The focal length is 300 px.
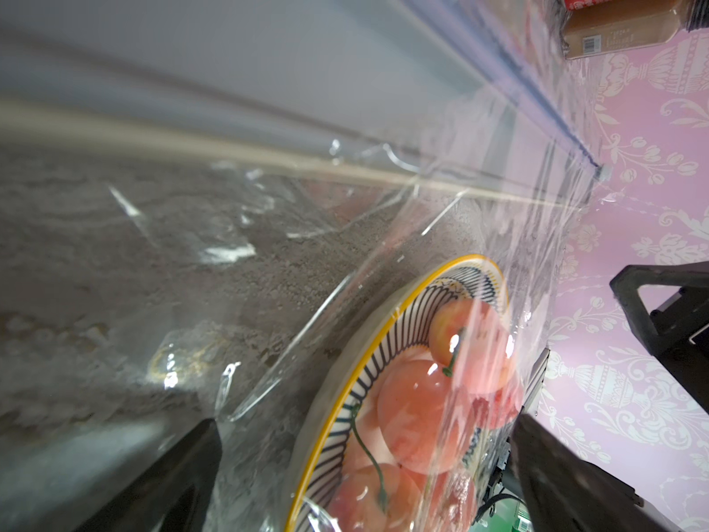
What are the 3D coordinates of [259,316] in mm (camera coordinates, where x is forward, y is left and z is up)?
(109, 34, -17)

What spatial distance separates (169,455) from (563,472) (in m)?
0.098

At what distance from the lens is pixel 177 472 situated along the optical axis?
0.077m

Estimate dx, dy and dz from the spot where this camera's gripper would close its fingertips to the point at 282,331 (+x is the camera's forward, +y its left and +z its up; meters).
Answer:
(0.021, 0.032, 0.025)

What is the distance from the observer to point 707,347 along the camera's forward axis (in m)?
0.178

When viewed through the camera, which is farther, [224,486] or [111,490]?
[224,486]

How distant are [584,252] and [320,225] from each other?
0.681 m

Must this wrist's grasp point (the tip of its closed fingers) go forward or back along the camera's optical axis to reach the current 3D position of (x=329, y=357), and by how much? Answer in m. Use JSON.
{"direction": "forward", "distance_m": 0.044}

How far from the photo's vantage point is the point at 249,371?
11.1 cm

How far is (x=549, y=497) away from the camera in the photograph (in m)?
0.078

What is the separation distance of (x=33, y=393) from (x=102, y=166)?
5.1 cm

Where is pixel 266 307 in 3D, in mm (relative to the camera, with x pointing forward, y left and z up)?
(110, 31, -14)

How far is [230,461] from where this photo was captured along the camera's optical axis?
113mm

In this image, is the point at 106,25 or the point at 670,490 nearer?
the point at 106,25

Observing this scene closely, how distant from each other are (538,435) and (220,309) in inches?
3.96

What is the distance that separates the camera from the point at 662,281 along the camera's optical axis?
0.161m

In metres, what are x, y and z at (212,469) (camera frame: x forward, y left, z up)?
(0.093, 0.043, -0.058)

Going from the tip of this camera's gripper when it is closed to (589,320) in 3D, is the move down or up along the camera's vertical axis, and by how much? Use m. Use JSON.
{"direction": "down", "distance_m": 0.058}

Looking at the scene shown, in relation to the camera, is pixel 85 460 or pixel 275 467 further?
pixel 275 467

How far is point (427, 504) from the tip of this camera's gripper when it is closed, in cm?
7.9

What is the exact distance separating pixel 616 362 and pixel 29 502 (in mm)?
807

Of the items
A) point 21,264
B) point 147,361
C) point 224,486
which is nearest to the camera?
point 21,264

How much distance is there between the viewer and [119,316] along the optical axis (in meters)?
0.079

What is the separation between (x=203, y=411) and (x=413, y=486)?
0.099 m

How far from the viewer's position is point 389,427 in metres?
0.141

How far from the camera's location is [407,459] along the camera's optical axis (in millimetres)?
138

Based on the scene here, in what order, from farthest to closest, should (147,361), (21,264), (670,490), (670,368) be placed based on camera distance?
(670,490)
(670,368)
(147,361)
(21,264)
